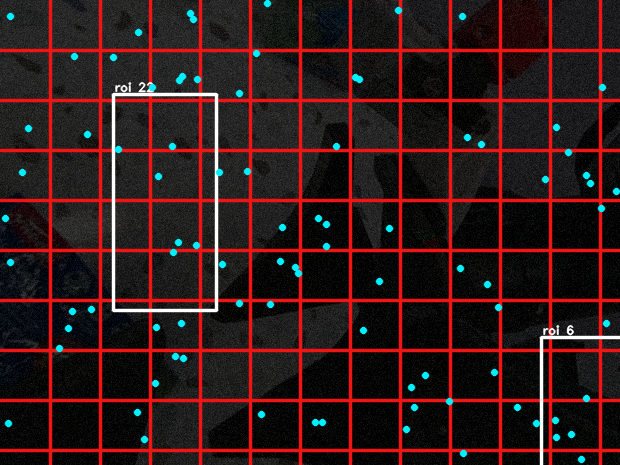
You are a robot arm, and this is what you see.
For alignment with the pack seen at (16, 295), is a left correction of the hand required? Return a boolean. True
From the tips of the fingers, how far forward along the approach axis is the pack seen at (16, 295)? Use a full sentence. Only counting the approach direction, the pack seen at (16, 295) is forward of the fingertip plane by 0.040 metres.
